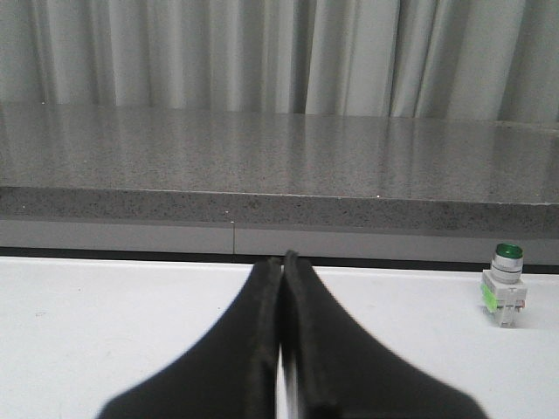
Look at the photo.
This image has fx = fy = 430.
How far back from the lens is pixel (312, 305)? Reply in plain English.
From the viewpoint of this photo, pixel (312, 305) is 9.3 cm away.
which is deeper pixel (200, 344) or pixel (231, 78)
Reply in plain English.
Ranking pixel (200, 344) and pixel (231, 78) by depth, the farther comes out as pixel (231, 78).
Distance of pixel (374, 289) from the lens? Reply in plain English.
The estimated depth of pixel (374, 289) from the camera is 50.0 cm.
